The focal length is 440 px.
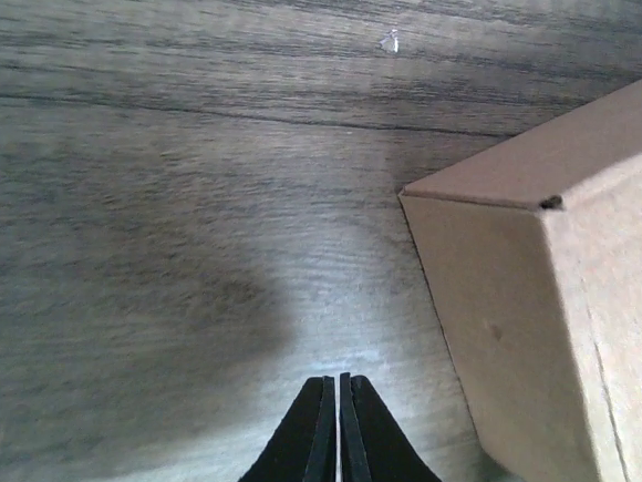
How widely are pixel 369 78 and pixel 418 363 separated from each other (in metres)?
0.083

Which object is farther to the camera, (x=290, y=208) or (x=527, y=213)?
(x=290, y=208)

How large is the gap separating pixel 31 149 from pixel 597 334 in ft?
0.384

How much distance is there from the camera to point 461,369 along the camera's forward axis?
0.129m

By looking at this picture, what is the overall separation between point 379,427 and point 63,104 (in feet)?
0.289

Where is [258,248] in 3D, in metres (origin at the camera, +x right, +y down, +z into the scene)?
(-0.015, 0.002, 0.109)

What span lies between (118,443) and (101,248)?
0.047 meters

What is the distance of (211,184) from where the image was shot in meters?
0.103

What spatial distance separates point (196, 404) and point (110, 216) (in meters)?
0.050

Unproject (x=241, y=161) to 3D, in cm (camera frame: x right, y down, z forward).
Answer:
(-1.9, -1.9, 10.4)

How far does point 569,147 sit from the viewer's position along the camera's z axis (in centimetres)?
9.6

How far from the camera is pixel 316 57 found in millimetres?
107

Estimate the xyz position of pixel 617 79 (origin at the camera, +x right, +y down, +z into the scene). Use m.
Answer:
(0.099, -0.054, 0.140)

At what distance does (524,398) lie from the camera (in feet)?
0.327

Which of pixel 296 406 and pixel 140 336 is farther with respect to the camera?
pixel 140 336

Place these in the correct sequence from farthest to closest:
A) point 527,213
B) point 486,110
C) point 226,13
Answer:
point 486,110, point 226,13, point 527,213

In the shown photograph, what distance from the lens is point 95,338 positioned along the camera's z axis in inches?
3.91

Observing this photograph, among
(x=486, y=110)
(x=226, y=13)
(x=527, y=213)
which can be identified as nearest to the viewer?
(x=527, y=213)

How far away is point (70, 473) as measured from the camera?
10.1 centimetres

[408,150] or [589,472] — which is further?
[408,150]

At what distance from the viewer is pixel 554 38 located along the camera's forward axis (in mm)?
129

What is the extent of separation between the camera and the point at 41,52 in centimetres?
8.9
